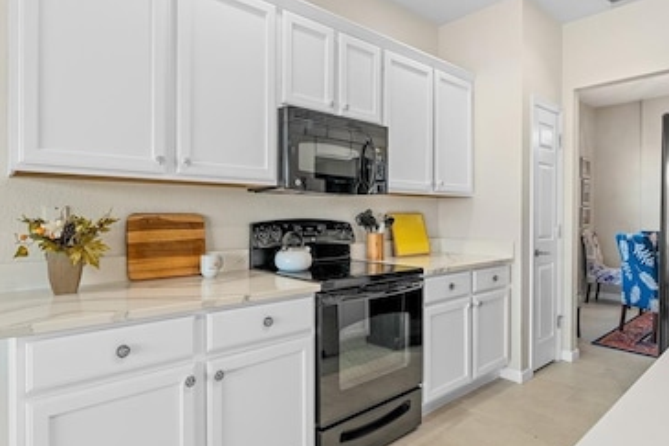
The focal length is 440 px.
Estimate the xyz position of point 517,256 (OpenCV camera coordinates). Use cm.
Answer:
(129, 23, 321)

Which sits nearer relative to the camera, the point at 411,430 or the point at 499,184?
the point at 411,430

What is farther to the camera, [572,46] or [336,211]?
[572,46]

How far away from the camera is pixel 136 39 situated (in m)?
1.71

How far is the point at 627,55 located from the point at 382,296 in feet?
9.01

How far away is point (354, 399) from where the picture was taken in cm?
213

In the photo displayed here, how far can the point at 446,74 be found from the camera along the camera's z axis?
319 cm

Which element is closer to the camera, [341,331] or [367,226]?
[341,331]

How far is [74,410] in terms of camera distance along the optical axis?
1.34m

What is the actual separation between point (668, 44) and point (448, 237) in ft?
6.60

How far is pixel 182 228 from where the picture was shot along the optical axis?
2.14 meters

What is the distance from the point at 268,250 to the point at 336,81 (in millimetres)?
1015

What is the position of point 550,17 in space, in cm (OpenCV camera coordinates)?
(168, -161, 351)

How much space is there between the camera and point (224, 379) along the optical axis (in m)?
1.68

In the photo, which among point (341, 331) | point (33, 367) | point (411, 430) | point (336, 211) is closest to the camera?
point (33, 367)

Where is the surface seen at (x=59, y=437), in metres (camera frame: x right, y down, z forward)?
(-0.84, 0.65, 1.33)

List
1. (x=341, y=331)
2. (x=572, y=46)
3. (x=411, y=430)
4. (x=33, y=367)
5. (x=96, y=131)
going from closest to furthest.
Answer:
(x=33, y=367)
(x=96, y=131)
(x=341, y=331)
(x=411, y=430)
(x=572, y=46)

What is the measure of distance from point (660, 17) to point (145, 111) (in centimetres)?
351

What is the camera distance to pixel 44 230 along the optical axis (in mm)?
1617

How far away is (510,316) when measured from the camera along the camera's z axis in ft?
10.7

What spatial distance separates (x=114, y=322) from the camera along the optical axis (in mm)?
1392

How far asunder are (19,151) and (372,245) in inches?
78.4

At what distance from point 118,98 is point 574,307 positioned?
11.9 ft
